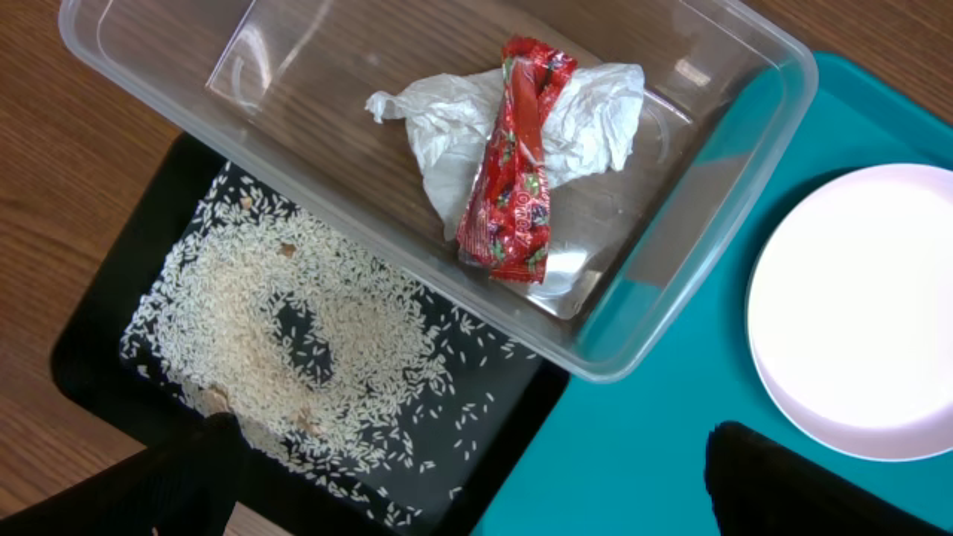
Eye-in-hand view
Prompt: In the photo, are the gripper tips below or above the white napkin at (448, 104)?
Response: below

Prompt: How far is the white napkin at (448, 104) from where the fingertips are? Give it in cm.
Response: roughly 20.6 cm

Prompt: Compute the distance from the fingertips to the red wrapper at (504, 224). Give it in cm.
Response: roughly 18.3 cm

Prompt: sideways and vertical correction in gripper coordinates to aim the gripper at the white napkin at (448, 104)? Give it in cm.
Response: 1.6 cm to the left / 3.8 cm up

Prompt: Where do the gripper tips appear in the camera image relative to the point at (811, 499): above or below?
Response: above

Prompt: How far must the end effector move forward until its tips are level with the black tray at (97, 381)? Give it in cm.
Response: roughly 17.2 cm

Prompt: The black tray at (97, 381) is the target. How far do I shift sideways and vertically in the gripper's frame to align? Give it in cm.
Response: 24.4 cm to the left / 12.7 cm down

